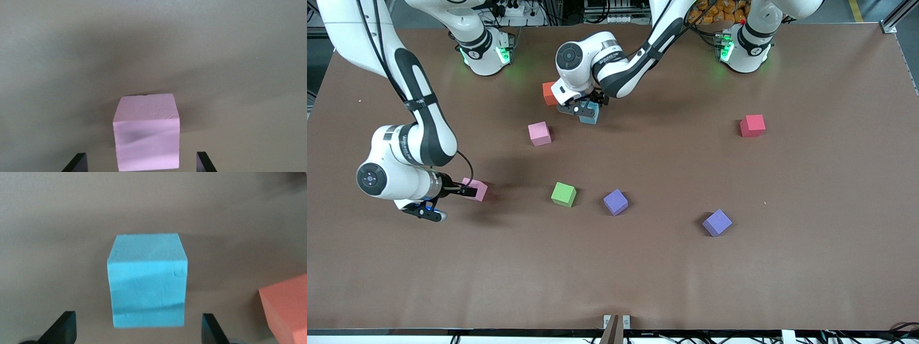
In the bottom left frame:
forward reach from the fingertips to the orange block @ column 299, row 318: 1.7 cm
gripper translation to the blue block @ column 147, row 280: 0.7 cm right, 3.6 cm up and 0.9 cm back
gripper lateral delta to the orange block @ column 299, row 318: 13.7 cm right
